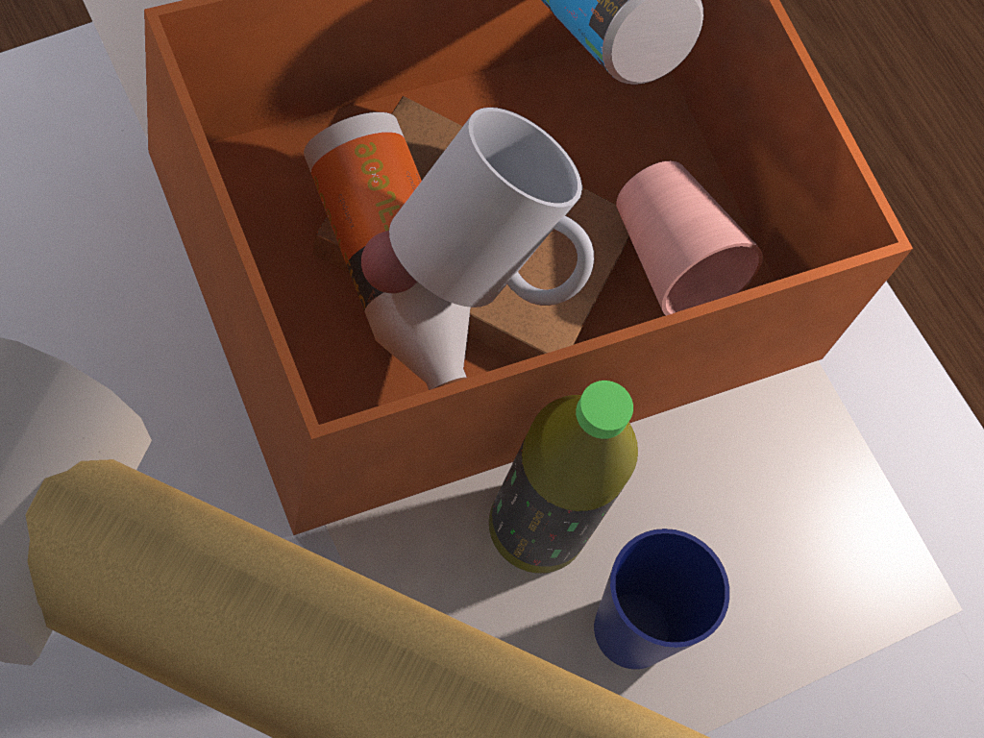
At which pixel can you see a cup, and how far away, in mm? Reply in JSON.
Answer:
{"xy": [660, 599], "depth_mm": 1138}

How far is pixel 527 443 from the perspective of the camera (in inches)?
40.46

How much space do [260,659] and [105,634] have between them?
0.063 metres

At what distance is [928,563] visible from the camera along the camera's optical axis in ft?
3.919

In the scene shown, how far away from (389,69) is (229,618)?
0.680 metres

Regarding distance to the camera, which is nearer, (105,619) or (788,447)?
(105,619)

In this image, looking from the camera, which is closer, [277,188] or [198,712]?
[198,712]

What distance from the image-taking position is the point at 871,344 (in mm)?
1258

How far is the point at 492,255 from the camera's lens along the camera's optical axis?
104.8cm

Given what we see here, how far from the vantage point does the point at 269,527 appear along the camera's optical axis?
112.9 cm

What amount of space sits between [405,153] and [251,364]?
0.183 metres

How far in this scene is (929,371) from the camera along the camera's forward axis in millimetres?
1257

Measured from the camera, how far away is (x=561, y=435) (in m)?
0.999

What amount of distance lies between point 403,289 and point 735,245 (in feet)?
0.732

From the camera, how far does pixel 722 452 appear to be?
120.3cm

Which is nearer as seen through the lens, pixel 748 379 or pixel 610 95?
pixel 748 379

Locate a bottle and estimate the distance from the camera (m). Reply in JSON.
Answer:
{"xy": [365, 208], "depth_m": 1.132}

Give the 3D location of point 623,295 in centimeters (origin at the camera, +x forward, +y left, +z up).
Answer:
(123.7, -9.3, 5.2)

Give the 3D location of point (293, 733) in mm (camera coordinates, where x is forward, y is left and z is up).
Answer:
(636, 72, -133)
